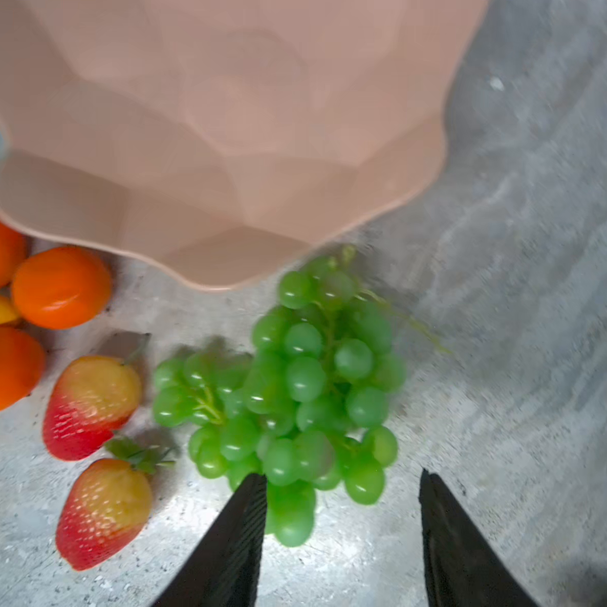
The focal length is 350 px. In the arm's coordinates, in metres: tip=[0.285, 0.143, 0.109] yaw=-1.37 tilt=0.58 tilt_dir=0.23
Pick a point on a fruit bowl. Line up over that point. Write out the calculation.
Fruit bowl: at (214, 126)
Spot straight below the gripper: (337, 435)
Offset right in the picture ≈ -0.077 m
Offset up in the picture ≈ 0.163 m
Picture right, in the arm's axes = (cos(yaw), sin(yaw)) = (cos(-1.37), sin(-1.37)) = (0.199, -0.980)
Picture up, in the arm's axes = (-sin(yaw), cos(yaw)) = (0.980, 0.199)
Move = offset right × picture right + offset up × picture up = -0.077 × (0.199, -0.980) + 0.163 × (0.980, 0.199) = (0.144, 0.108) m
Target = tip + move = (0.285, 0.143) + (0.144, 0.108) = (0.429, 0.251) m
Distance to move = √(0.144² + 0.108²) = 0.180 m
Lined up to begin with (within 0.02 m)? 0.180 ≥ 0.02, so no
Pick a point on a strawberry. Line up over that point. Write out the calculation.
Strawberry: at (108, 503)
Spot straight below the gripper: (337, 435)
Offset right in the picture ≈ -0.111 m
Offset up in the picture ≈ -0.036 m
Picture right, in the arm's axes = (cos(yaw), sin(yaw)) = (cos(-1.37), sin(-1.37)) = (0.199, -0.980)
Picture up, in the arm's axes = (-sin(yaw), cos(yaw)) = (0.980, 0.199)
Move = offset right × picture right + offset up × picture up = -0.111 × (0.199, -0.980) + (-0.036) × (0.980, 0.199) = (-0.057, 0.102) m
Target = tip + move = (0.285, 0.143) + (-0.057, 0.102) = (0.228, 0.245) m
Distance to move = √((-0.057)² + 0.102²) = 0.117 m
Lined up to begin with (within 0.02 m)? 0.117 ≥ 0.02, so no
